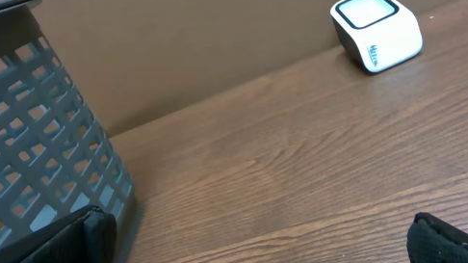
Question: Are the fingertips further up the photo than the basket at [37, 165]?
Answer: No.

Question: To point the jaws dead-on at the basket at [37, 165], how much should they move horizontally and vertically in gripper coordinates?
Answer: Move the gripper 7.4in left and 3.2in down.

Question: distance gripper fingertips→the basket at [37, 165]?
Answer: Estimated at 10.0in.

